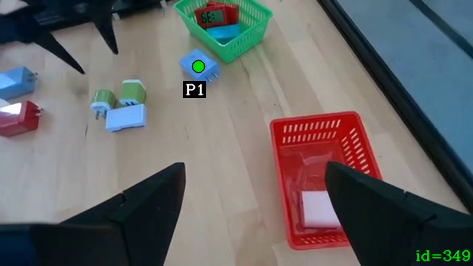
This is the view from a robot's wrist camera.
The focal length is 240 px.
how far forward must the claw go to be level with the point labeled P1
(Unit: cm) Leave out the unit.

32.1

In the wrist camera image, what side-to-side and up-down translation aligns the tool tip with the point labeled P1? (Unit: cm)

7.4 left and 1.7 up

